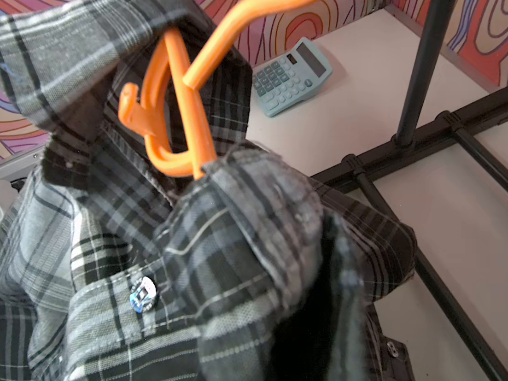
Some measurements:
[INFO] the calculator span across (cm): 14.8
[INFO] the calculator depth (from camera) (cm): 60.5
